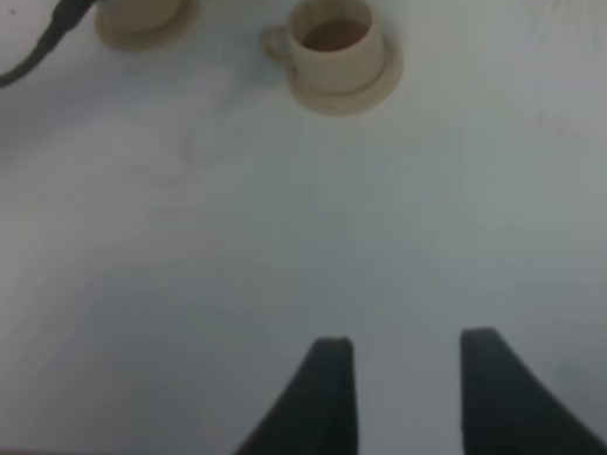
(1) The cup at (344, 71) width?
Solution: 54 millimeters.
